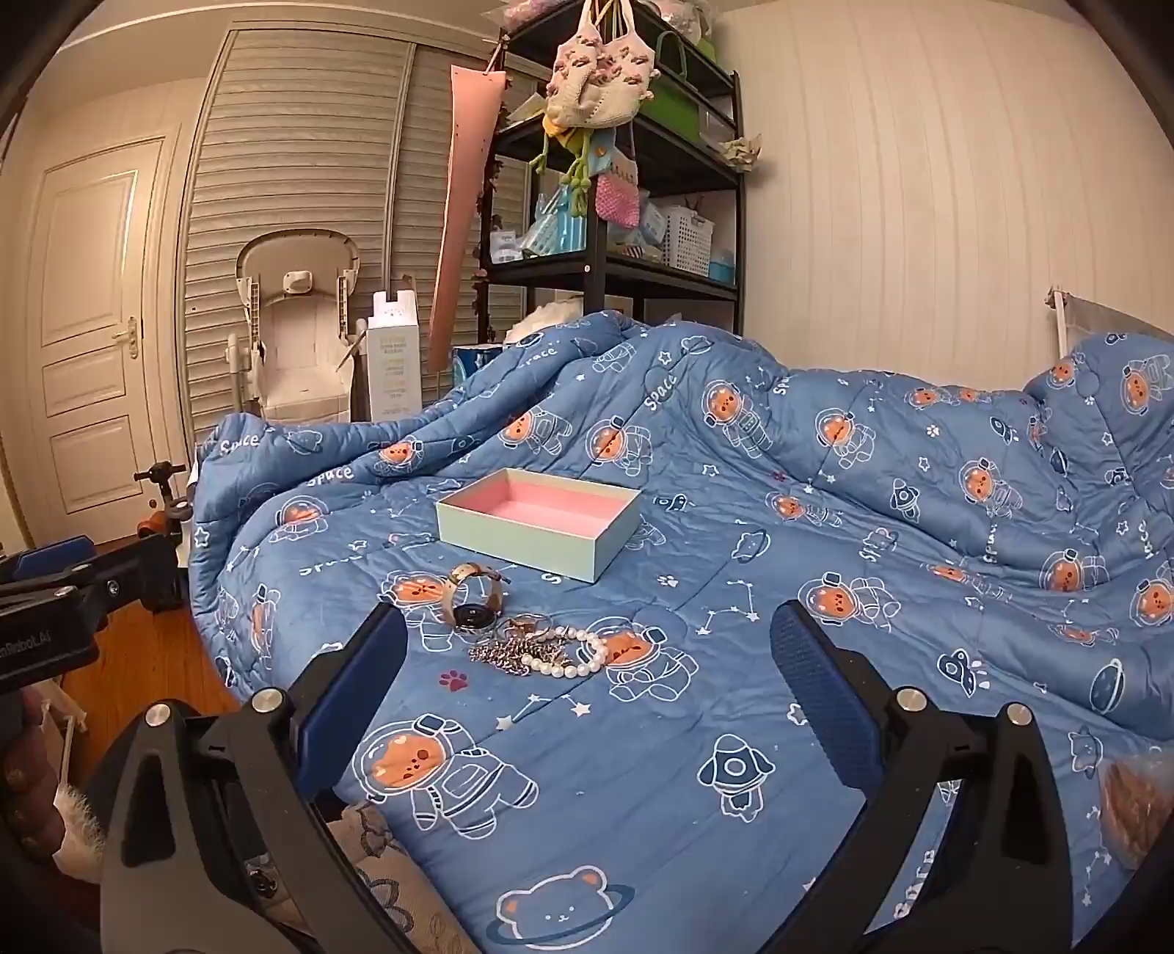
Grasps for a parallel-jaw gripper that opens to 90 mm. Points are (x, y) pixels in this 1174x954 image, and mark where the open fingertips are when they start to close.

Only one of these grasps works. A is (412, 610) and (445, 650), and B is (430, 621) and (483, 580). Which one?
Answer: B

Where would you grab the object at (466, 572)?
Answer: [[443, 628], [486, 580]]

